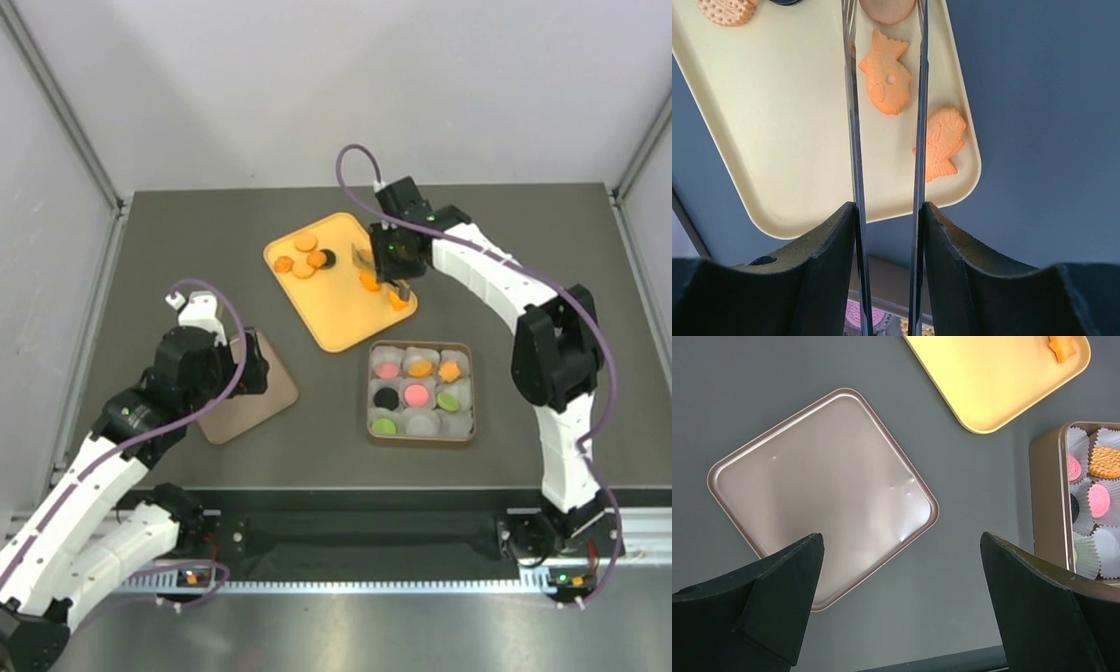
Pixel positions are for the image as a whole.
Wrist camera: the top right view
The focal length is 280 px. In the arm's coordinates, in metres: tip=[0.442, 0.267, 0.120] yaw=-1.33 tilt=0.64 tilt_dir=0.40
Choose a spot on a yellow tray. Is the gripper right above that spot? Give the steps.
Yellow tray: at (778, 140)
Going straight down, the gripper lands at: (903, 168)
Gap right in the picture ≈ -0.115 m
Gap up in the picture ≈ 0.022 m
Picture right, in the arm's axes = (cos(yaw), sin(yaw)) = (cos(-1.33), sin(-1.33)) = (0.238, -0.971)
Picture up, in the arm's axes = (-sin(yaw), cos(yaw)) = (0.971, 0.238)
Move = gap right × picture right + gap up × picture up = -0.115 × (0.238, -0.971) + 0.022 × (0.971, 0.238) = (-0.006, 0.117) m
Goal = tip + move = (0.442, 0.267) + (-0.006, 0.117) = (0.436, 0.384) m
Distance to move = √((-0.006)² + 0.117²) = 0.117 m
Lined up (within 0.02 m)? 0.117 ≥ 0.02, so no
